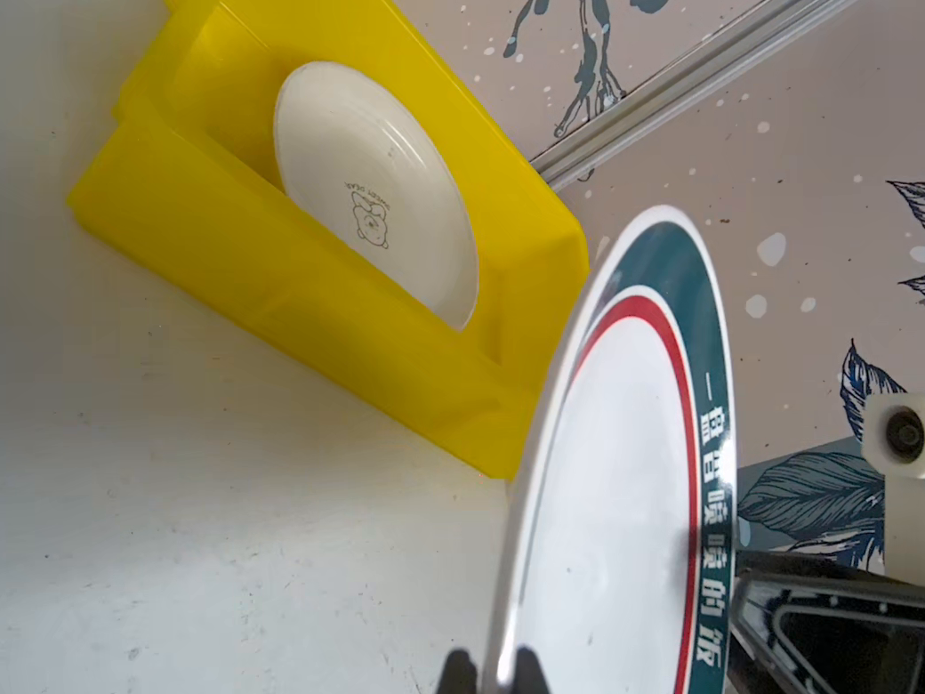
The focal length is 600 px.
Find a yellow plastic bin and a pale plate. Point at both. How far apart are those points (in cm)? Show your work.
Yellow plastic bin: pixel (273, 0), depth: about 41.9 cm
Pale plate: pixel (362, 166), depth: about 44.2 cm
Offset in the image plane: about 11.8 cm
Depth offset = 44.2 - 41.9 = 2.3 cm
Straight-line distance = sqrt(offset in the image plane^2 + depth offset^2) = sqrt(11.8^2 + 2.3^2) = 12.0 cm
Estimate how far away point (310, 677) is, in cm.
30.5
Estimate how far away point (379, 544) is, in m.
0.373
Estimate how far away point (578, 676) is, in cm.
15.0
